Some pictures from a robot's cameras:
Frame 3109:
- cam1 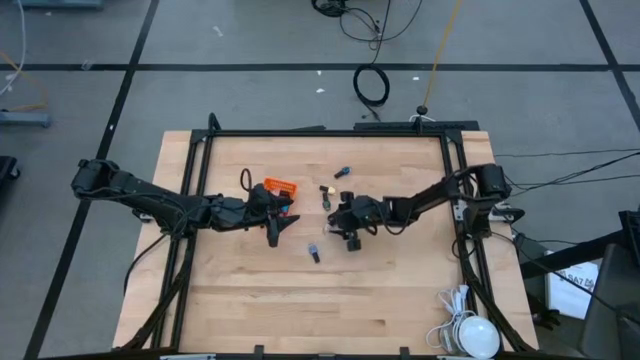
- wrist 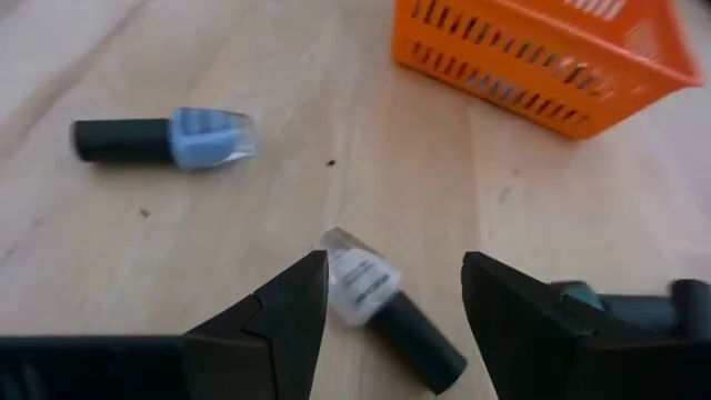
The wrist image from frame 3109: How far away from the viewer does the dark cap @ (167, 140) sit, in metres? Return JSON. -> {"estimate_m": 0.135}
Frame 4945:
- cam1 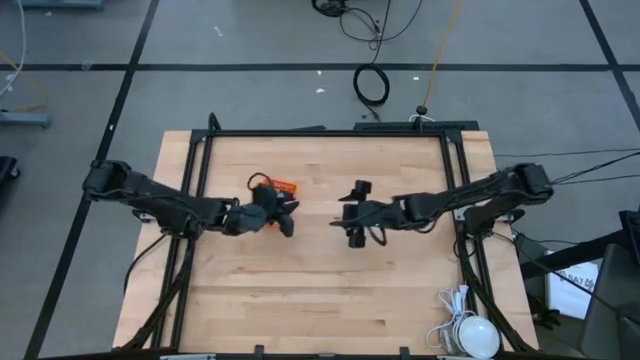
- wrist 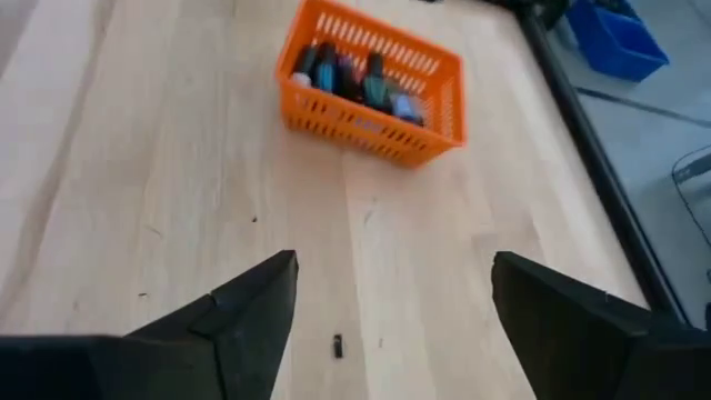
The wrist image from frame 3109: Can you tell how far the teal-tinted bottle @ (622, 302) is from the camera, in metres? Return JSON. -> {"estimate_m": 0.137}
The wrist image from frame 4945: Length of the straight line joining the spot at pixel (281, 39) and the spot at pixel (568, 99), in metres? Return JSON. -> {"estimate_m": 0.358}
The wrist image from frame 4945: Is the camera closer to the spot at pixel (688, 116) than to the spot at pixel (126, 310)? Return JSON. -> {"estimate": false}
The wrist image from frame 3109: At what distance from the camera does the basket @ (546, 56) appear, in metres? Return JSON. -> {"estimate_m": 0.174}
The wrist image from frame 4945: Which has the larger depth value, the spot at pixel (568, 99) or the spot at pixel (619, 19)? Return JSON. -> {"estimate": "spot at pixel (619, 19)"}
